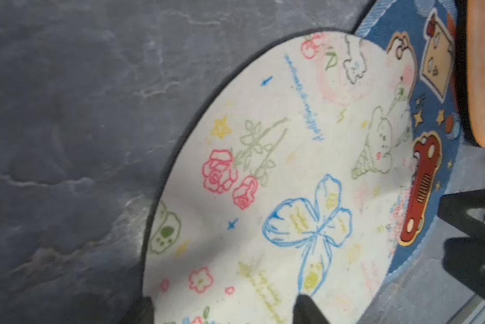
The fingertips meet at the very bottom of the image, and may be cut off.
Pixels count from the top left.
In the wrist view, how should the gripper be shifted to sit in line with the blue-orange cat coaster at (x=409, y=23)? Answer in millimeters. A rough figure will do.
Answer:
right by 109; up by 76
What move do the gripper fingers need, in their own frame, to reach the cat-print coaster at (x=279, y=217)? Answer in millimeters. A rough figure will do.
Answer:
right by 28; up by 7; forward by 38
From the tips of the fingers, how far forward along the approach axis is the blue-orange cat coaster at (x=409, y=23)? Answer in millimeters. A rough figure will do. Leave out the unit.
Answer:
111
